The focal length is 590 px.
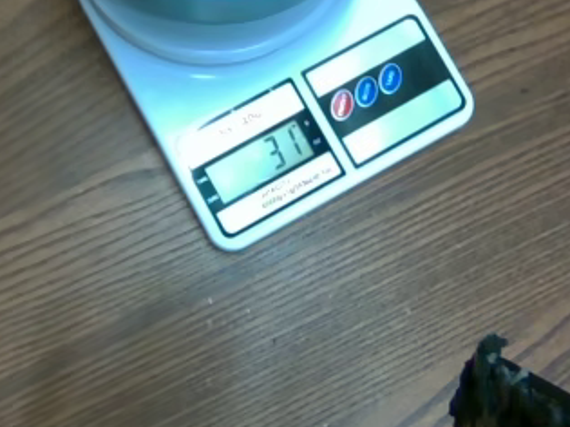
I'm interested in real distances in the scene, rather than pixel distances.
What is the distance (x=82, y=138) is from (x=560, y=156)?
252mm

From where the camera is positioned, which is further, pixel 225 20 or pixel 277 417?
pixel 277 417

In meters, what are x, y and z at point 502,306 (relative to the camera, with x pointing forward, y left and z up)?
(0.316, -0.106, -0.046)

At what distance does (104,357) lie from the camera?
0.28 m

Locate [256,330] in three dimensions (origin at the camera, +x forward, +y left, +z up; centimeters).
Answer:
(29.8, 1.6, -5.8)

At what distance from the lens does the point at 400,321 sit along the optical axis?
0.31m

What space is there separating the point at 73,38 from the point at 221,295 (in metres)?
0.16

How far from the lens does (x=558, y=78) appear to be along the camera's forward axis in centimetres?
33.9

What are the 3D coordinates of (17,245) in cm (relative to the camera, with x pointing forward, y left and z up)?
(28.7, 13.8, -1.7)

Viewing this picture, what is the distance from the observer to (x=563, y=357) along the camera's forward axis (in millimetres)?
317

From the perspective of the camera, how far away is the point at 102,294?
28.9 cm

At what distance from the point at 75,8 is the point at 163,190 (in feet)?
0.38

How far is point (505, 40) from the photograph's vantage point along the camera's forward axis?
339mm

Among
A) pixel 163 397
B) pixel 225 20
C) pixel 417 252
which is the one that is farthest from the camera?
pixel 417 252

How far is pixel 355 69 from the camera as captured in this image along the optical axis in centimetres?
30.3

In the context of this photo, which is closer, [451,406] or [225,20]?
[225,20]

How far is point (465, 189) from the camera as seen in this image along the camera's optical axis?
323mm

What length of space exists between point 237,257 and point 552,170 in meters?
0.17

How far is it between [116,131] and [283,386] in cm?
15.5

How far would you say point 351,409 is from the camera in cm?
29.9

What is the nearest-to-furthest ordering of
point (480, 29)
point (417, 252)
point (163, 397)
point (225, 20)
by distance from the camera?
1. point (225, 20)
2. point (163, 397)
3. point (417, 252)
4. point (480, 29)

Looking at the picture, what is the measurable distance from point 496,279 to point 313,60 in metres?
0.14
